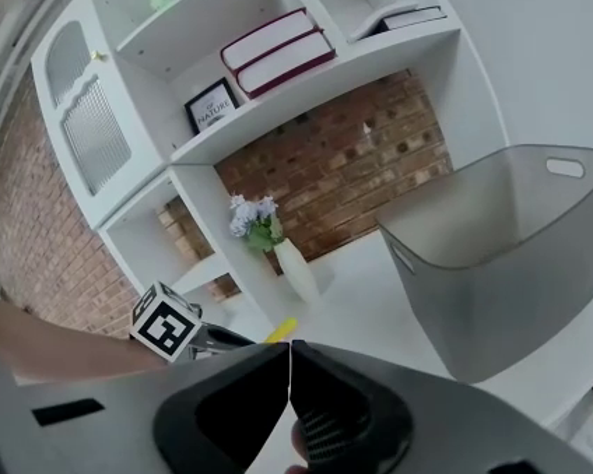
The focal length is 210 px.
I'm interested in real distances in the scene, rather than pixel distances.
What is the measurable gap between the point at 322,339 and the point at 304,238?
1.202 feet

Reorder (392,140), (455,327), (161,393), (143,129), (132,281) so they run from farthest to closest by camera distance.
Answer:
(392,140), (132,281), (143,129), (455,327), (161,393)

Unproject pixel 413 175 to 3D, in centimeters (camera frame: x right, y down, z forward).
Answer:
(40.3, -21.2, 66.6)

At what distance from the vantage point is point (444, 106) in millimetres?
488

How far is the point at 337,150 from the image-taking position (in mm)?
651

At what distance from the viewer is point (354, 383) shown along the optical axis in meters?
0.063

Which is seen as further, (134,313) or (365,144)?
(365,144)

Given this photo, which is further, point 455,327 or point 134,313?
point 134,313

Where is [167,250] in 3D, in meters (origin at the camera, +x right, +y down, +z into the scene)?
(-0.422, 0.045, 0.625)

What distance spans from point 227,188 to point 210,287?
1.368 feet

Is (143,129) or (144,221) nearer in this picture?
(143,129)

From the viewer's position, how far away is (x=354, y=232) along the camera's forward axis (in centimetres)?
73.7

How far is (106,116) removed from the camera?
0.336 metres

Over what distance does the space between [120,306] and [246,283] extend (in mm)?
956

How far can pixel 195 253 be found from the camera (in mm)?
785

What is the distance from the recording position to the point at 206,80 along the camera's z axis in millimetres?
524

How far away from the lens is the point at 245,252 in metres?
0.552

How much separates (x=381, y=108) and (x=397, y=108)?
0.059 metres

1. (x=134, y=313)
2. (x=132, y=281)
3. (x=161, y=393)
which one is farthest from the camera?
(x=132, y=281)

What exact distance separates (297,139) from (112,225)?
584mm

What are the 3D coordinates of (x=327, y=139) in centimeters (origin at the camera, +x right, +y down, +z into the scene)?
(10.1, -31.3, 64.0)

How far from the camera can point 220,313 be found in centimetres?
73.6

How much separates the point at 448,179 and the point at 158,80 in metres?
0.763
